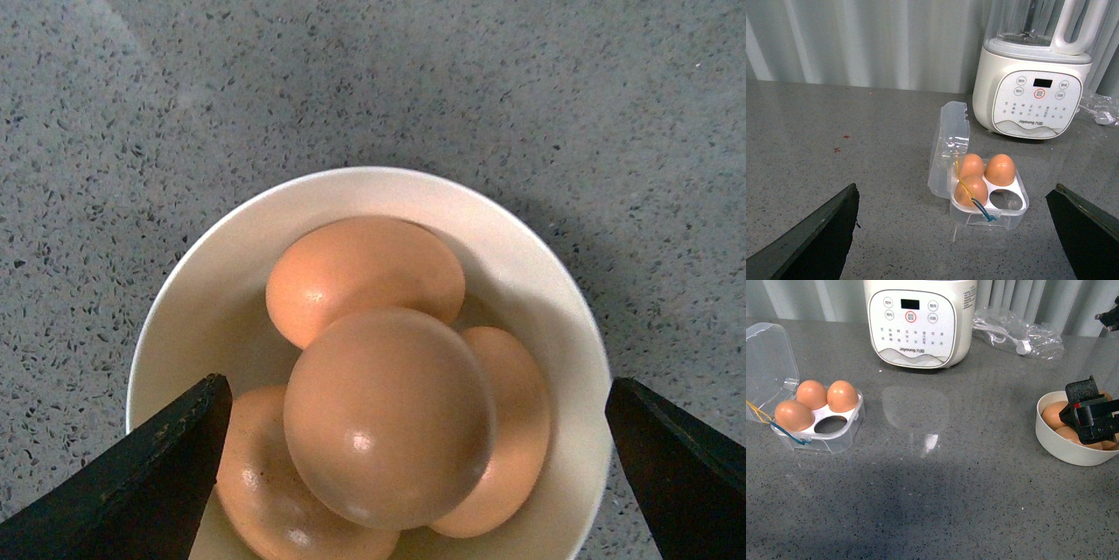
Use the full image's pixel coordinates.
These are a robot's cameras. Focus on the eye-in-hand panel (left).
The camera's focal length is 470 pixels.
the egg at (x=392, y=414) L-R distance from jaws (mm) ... 5 to the left
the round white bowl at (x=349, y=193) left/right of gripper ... left
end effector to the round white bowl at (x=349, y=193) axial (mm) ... 46
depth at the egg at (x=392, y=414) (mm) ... 80
